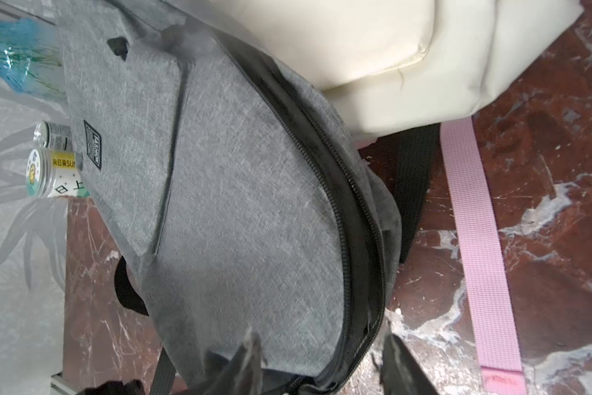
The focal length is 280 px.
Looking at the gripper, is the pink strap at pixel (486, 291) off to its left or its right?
right
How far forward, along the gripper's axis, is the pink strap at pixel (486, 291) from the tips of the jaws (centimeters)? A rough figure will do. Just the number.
8
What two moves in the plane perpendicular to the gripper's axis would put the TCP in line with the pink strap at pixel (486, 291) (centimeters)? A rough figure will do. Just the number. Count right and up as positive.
(12, -6)
